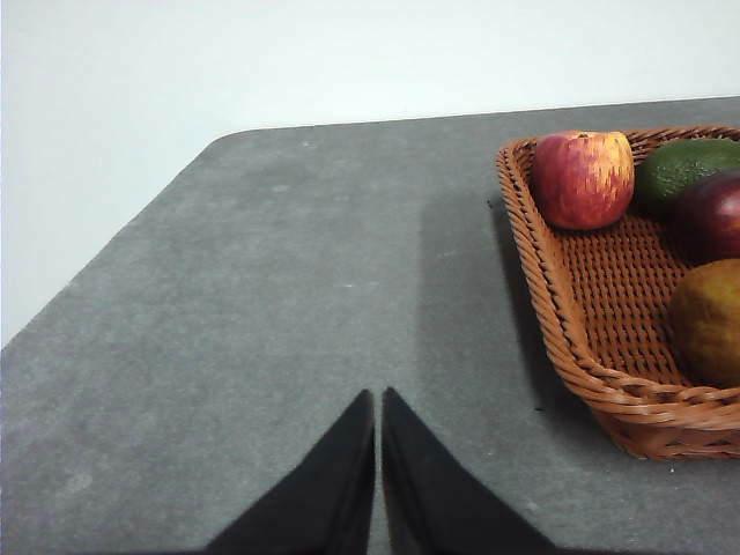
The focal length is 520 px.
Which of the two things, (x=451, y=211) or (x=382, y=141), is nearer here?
(x=451, y=211)

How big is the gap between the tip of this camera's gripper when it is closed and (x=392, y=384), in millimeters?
172

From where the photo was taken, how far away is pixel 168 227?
1.606 feet

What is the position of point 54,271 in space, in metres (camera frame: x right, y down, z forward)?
(-0.522, -0.012, 0.852)

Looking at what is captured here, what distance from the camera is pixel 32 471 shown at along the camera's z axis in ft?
0.865

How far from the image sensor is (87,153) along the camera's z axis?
75.5 cm

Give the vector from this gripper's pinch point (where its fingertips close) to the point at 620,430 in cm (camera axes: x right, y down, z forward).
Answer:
(10.2, 3.5, 10.2)

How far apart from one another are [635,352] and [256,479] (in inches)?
8.11

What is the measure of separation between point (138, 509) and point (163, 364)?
10.1 cm

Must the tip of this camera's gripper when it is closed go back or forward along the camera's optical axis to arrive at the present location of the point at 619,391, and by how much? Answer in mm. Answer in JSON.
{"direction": "forward", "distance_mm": 73}

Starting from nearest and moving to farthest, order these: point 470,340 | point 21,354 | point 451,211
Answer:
point 470,340, point 21,354, point 451,211

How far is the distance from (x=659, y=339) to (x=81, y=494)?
12.00 inches

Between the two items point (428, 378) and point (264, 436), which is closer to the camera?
point (264, 436)

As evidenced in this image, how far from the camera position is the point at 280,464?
25.5 cm

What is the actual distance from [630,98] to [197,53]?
56.0cm

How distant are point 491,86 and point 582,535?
23.04 inches

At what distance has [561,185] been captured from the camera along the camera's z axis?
1.201 feet

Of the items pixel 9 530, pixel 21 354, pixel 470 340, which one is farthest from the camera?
pixel 21 354

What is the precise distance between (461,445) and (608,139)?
23.6cm

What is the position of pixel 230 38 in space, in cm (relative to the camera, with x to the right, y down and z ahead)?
(-18.6, -30.3, 66.6)

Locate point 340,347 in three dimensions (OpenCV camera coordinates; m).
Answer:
(-0.024, 0.043, 0.324)

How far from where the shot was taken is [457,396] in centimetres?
28.2

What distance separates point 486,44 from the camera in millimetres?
651

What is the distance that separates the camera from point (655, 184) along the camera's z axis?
1.228ft

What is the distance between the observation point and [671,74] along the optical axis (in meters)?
0.663

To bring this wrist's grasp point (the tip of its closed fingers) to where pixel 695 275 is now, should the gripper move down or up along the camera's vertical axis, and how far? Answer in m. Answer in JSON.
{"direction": "up", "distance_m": 0.031}
